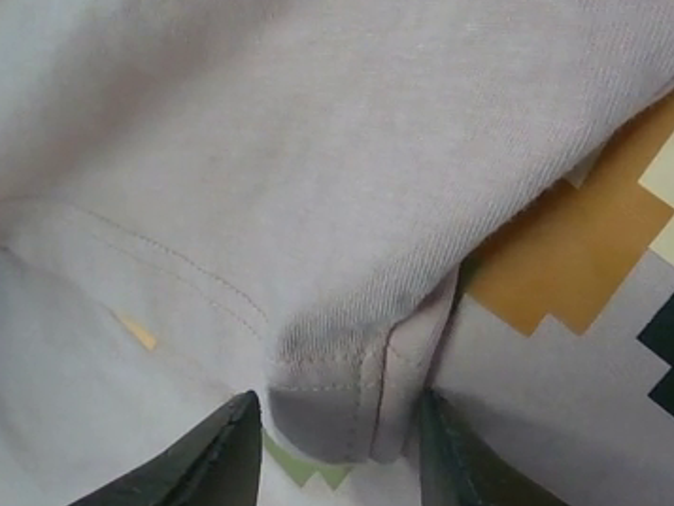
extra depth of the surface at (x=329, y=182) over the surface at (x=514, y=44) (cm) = 3
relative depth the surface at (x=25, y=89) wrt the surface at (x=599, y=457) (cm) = 4
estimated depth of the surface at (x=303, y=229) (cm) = 14
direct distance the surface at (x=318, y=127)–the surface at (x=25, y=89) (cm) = 7
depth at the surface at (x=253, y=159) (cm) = 15
